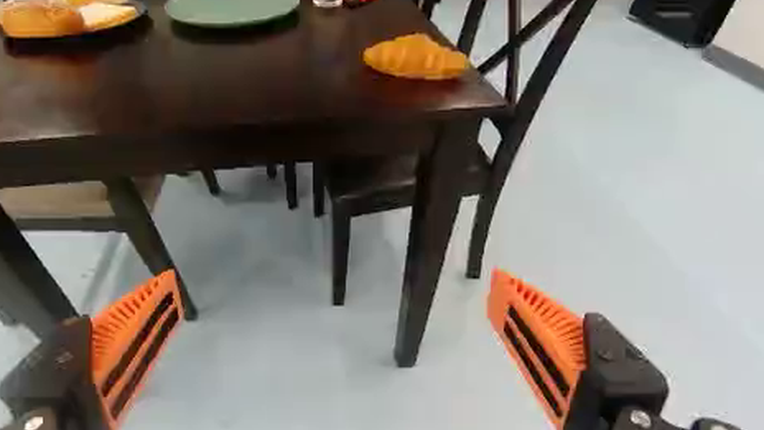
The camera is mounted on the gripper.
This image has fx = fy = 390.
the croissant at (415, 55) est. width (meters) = 0.059
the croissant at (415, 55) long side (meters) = 0.136
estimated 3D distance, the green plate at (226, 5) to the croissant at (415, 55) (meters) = 0.448
